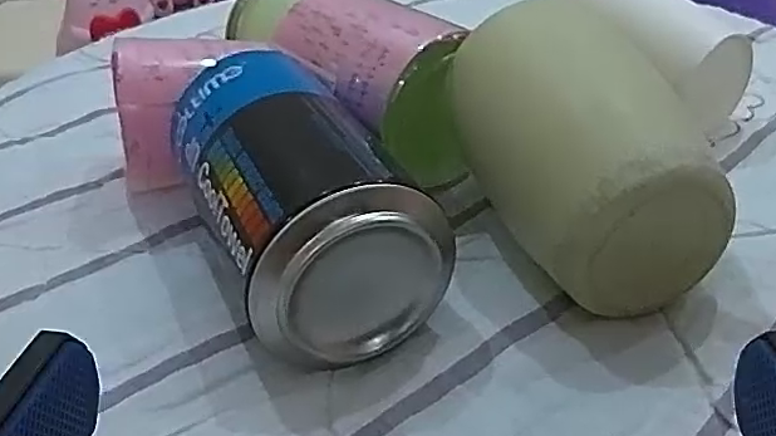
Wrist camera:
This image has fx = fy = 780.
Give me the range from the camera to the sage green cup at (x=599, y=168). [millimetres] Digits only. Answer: 220
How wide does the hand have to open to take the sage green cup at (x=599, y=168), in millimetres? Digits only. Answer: 72
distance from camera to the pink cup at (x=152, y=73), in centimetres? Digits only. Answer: 29.0
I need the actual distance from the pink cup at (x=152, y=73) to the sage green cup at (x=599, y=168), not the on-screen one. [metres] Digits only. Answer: 0.173
